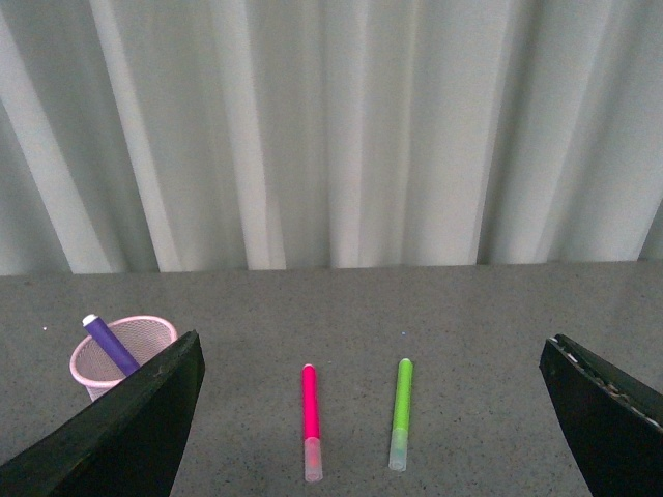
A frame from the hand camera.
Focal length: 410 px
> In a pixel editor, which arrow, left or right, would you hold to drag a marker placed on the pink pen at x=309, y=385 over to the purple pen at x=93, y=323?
left
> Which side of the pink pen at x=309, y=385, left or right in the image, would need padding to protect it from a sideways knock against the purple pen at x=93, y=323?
left
